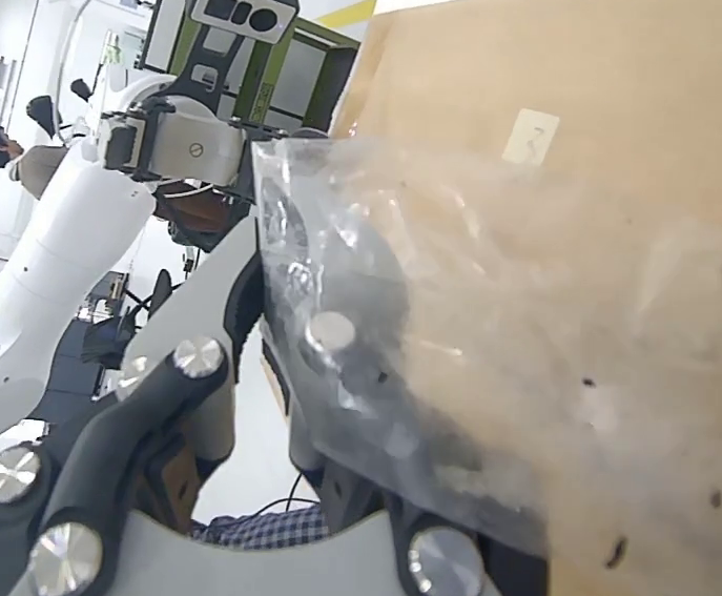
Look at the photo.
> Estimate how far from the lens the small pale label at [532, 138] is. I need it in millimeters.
169
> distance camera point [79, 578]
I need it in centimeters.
5.6
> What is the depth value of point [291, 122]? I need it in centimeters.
198.5
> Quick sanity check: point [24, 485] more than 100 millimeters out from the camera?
no
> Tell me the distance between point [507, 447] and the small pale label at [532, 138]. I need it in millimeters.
120
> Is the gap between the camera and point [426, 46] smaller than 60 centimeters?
yes
